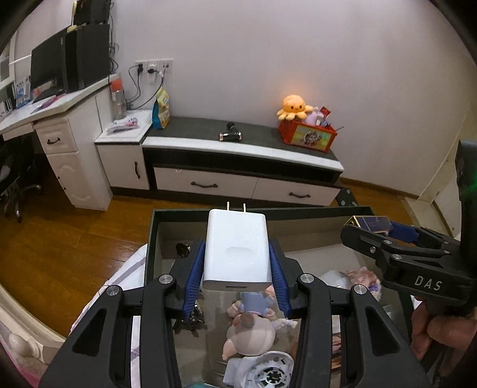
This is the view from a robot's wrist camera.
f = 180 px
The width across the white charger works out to 0.038 meters.
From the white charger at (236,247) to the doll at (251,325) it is 0.070 meters.
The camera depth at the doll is 0.115 meters.
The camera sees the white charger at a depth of 0.104 meters.
